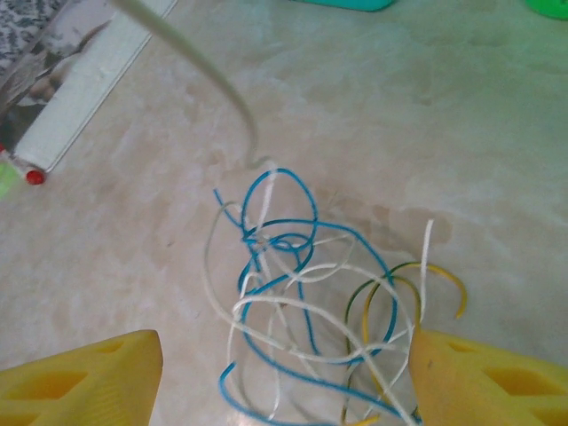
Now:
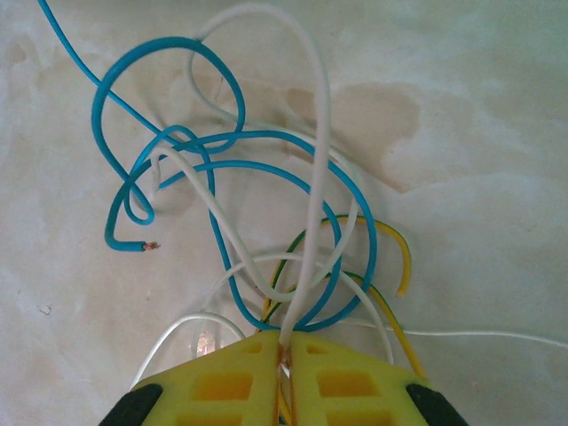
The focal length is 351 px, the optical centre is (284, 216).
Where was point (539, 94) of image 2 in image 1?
[525, 229]
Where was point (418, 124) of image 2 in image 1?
[450, 236]
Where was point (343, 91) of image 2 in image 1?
[407, 211]
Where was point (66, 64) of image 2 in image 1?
[241, 170]
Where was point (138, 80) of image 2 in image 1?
[284, 186]
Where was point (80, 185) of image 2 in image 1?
[235, 241]
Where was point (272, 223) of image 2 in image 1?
[352, 281]
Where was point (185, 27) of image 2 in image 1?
[318, 161]
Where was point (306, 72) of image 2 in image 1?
[387, 197]
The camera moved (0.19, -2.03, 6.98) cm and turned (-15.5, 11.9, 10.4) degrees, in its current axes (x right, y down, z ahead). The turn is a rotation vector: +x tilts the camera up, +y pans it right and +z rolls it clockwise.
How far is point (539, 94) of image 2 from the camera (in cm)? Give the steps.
Match in image 1: (525, 229)
Lens distortion: small
Corrected for the turn = (525, 229) rotated by (15.5, -11.9, -10.4) degrees = (427, 102)
Shift in x = 427 − 539 = -112 px
Pixels from centre = 427 − 284 = 143 px
Depth = (focal length × move right − pixels from centre × move ahead) / shift = (351 × 0.19 − 143 × 6.98) / (-112) = (66.69 − 998.14) / (-112) = -931.45 / (-112) = 8.3 cm
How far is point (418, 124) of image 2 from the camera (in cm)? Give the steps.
Match in image 1: (450, 236)
Lens distortion: small
Corrected for the turn = (450, 236) rotated by (15.5, -11.9, -10.4) degrees = (364, 119)
Shift in x = 364 − 418 = -54 px
Pixels from centre = 364 − 284 = 80 px
Depth = (focal length × move right − pixels from centre × move ahead) / shift = (351 × 0.19 − 80 × 6.98) / (-54) = (66.69 − 558.4) / (-54) = -491.71 / (-54) = 9.1 cm
